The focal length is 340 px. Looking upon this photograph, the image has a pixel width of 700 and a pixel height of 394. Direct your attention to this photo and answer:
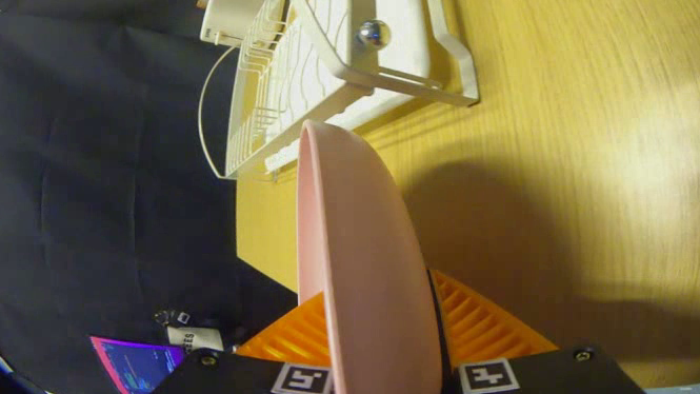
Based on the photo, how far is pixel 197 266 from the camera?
1158 mm

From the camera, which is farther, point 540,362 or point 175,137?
point 175,137

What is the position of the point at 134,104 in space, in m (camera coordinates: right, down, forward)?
(-0.783, -0.326, 1.018)

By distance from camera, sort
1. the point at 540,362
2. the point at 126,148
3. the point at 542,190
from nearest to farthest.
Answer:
the point at 540,362 → the point at 542,190 → the point at 126,148

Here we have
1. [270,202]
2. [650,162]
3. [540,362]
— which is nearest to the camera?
[540,362]

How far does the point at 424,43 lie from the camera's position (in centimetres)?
19.4

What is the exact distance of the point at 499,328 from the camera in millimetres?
94

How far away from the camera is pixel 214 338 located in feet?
3.44

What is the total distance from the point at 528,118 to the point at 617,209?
74mm

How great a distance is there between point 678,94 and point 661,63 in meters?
0.02

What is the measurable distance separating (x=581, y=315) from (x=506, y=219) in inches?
2.97

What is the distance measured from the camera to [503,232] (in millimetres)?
180

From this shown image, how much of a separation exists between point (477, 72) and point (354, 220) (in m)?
0.15

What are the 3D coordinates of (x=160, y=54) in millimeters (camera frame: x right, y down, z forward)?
(-719, -549, 1026)

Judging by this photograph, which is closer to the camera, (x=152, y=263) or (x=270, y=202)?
(x=270, y=202)

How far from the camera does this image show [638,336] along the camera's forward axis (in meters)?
0.10

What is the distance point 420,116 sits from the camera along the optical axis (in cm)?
24.4

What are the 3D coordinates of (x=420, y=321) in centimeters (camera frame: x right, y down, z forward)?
(1.8, 4.0, 8.7)

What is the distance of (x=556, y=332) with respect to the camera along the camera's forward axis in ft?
0.48

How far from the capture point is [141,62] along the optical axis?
1001mm

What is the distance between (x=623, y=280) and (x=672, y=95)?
96 millimetres

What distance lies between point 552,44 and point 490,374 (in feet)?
0.57
